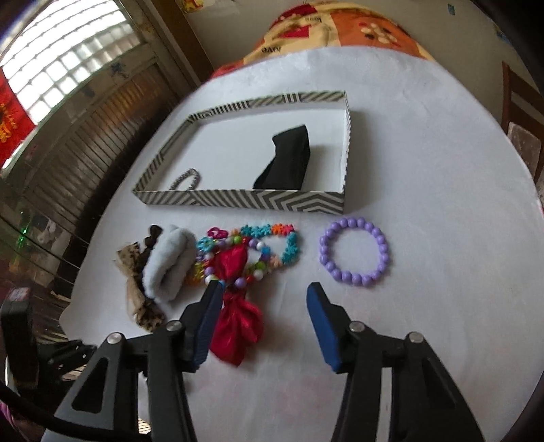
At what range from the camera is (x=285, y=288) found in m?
0.18

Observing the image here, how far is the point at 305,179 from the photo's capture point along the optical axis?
0.24 m

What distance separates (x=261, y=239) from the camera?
217 millimetres

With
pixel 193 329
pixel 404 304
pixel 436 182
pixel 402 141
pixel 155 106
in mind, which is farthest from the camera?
pixel 155 106

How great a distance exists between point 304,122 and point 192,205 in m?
0.22

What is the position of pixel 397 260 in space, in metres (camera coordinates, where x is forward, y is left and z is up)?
(0.160, -0.123, -0.026)

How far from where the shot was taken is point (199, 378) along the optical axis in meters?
0.16

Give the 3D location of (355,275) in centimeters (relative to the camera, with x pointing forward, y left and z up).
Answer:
(16.2, -7.9, -3.7)

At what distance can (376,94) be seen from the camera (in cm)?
28.5

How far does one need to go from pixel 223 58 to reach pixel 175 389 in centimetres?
100.2

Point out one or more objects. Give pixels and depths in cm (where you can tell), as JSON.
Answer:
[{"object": "small silver bracelet", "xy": [185, 180]}, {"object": "striped tray", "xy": [245, 197], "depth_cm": 21.9}, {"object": "patterned cover", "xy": [340, 30]}, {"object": "wooden chair", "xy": [520, 119]}]

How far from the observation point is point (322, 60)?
326 mm

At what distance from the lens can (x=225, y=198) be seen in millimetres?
231

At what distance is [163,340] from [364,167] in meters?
0.25

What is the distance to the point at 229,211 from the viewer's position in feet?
0.82

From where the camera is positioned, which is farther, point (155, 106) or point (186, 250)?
point (155, 106)

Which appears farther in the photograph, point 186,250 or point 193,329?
point 186,250

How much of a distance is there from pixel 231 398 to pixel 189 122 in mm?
483
